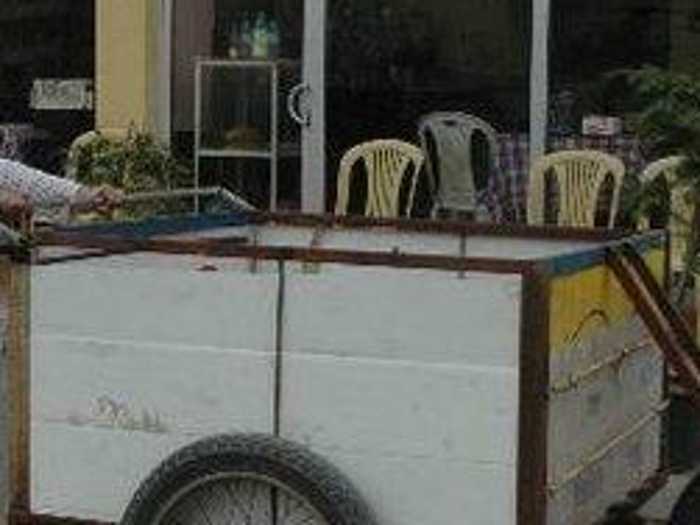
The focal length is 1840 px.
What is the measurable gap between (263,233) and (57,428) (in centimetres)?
126

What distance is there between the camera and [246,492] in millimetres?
4454

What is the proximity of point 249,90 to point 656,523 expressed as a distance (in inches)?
264

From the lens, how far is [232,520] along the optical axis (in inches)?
177

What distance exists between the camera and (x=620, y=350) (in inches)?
188

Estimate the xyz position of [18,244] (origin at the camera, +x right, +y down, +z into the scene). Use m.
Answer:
(-0.83, -0.05, 4.57)

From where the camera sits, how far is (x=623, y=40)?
32.5ft

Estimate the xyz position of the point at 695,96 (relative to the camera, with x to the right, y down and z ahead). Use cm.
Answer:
(140, -67, 754)

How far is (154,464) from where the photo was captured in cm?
453

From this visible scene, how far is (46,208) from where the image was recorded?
207 inches

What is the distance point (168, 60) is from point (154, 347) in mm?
7095

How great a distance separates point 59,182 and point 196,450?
1.29 metres

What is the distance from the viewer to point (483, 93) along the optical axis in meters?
10.3

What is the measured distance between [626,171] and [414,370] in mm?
5543

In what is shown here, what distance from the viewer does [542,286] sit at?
4113 mm

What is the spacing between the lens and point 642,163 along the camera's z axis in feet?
32.0

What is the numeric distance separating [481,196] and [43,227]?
5758 millimetres

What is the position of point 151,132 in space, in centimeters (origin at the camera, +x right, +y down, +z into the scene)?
(-122, -80, 1134)
